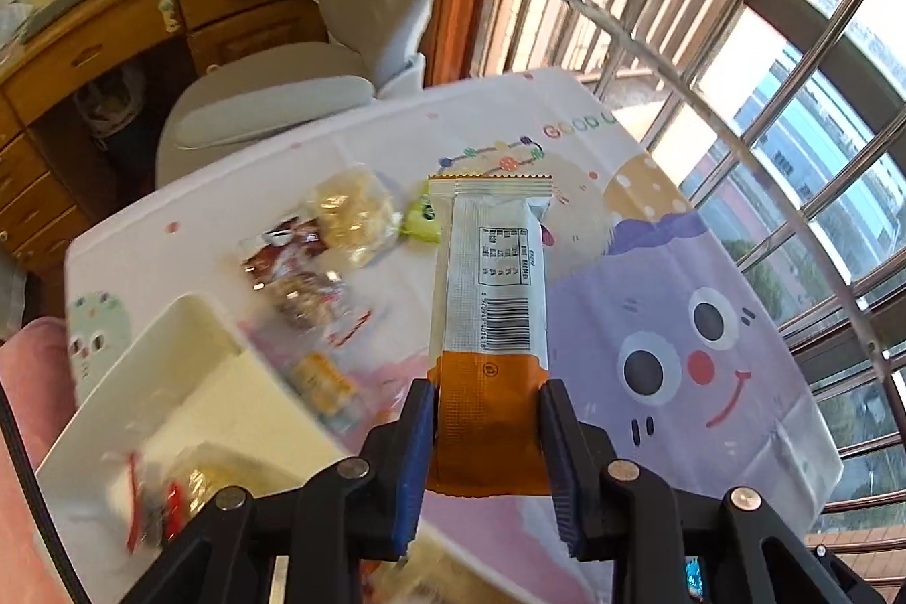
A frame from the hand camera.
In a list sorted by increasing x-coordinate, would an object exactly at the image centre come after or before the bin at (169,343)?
after
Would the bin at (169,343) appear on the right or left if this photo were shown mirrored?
right
